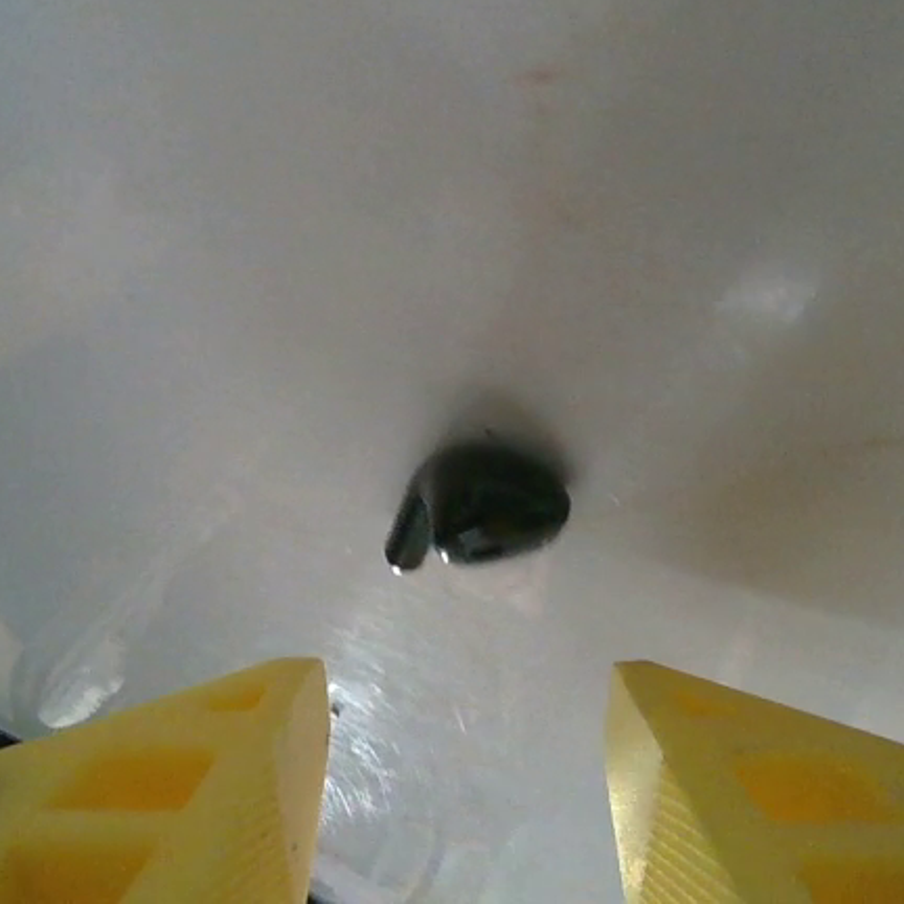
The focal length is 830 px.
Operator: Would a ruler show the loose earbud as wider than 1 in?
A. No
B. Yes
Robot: A.
